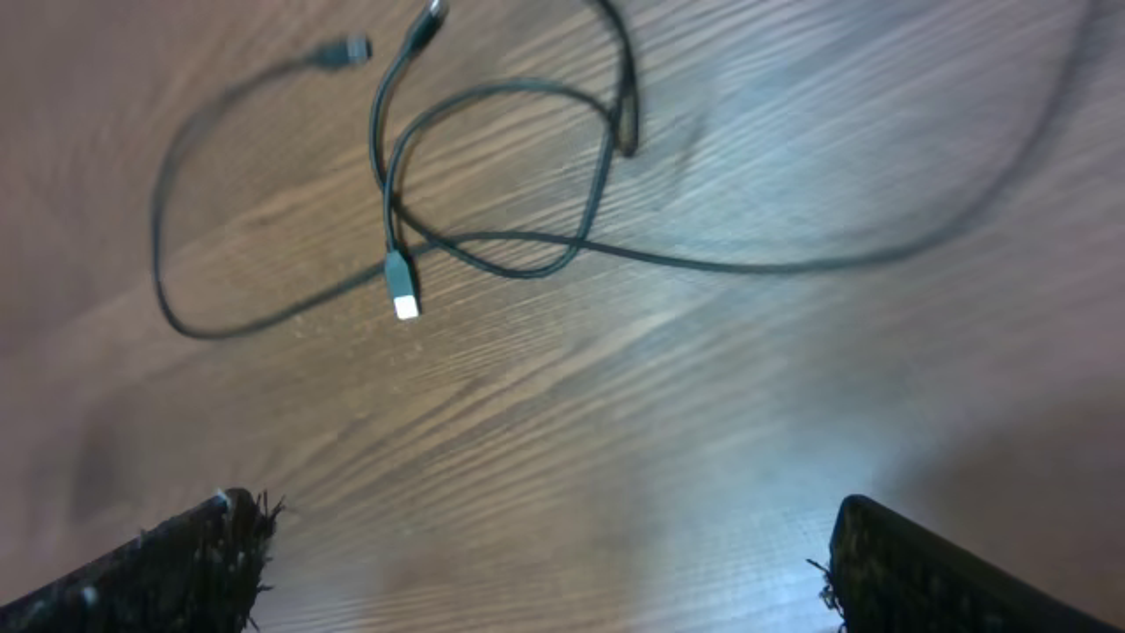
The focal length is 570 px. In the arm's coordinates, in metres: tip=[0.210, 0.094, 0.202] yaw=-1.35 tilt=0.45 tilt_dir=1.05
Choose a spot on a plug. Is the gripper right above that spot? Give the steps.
Plug: pixel (396, 266)
Going straight down, the gripper lands at: (700, 332)
Offset right in the picture: about -0.181 m
Offset up in the picture: about 0.030 m
Picture right, in the arm's axes = (cos(yaw), sin(yaw)) = (cos(-1.35), sin(-1.35)) = (0.219, -0.976)
Picture up, in the arm's axes = (-sin(yaw), cos(yaw)) = (0.976, 0.219)
Move = offset right * picture right + offset up * picture up = -0.181 * (0.219, -0.976) + 0.030 * (0.976, 0.219) = (-0.010, 0.183) m
Target = tip + move = (0.210, 0.094) + (-0.010, 0.183) = (0.200, 0.277) m
Distance to move = sqrt((-0.010)^2 + 0.183^2) = 0.183 m
Lined up (within 0.02 m)? 0.183 >= 0.02, so no
